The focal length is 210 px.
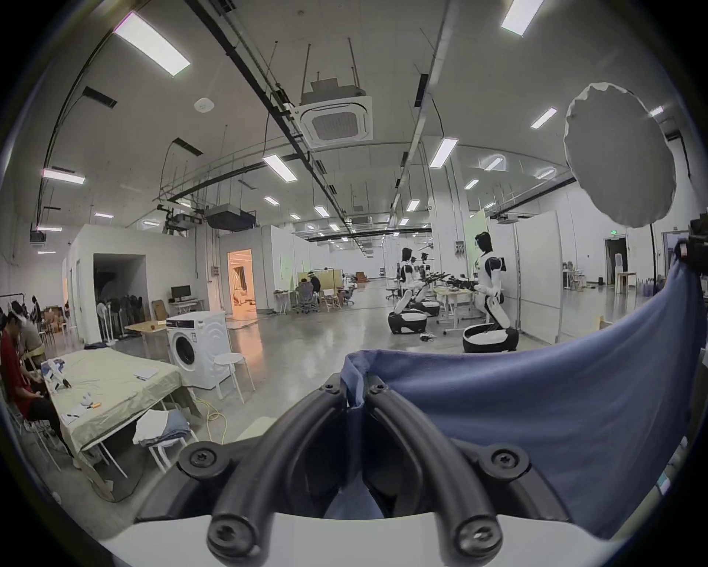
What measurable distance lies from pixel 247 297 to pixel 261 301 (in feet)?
3.43

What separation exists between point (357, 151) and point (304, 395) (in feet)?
22.95

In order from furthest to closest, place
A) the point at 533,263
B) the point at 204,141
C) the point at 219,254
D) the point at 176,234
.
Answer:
the point at 219,254 → the point at 176,234 → the point at 204,141 → the point at 533,263

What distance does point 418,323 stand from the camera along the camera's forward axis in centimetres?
361.4

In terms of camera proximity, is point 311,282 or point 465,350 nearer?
point 465,350

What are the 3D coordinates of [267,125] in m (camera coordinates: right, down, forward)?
(-1.989, -3.625, 3.619)

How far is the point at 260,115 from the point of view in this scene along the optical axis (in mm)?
3619

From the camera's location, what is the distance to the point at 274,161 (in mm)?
3363

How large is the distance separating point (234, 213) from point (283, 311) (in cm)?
371.2

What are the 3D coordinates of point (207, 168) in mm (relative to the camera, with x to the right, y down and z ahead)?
(-4889, -3868, 5171)

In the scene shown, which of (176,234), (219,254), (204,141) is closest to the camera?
(204,141)

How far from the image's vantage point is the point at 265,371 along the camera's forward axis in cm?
252.1

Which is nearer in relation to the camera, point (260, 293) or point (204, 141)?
point (204, 141)

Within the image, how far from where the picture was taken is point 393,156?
20.405 ft

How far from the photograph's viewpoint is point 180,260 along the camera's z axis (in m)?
5.58

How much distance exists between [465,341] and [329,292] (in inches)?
203.26

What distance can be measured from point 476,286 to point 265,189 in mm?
8682

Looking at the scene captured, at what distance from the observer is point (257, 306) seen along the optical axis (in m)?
7.08

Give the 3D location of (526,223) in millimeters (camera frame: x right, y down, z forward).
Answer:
(2546, -901, 2335)

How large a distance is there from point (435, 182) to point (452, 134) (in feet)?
5.79

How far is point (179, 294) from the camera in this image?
5269 millimetres

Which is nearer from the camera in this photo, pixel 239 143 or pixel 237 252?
pixel 239 143

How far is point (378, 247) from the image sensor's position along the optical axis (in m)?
8.28
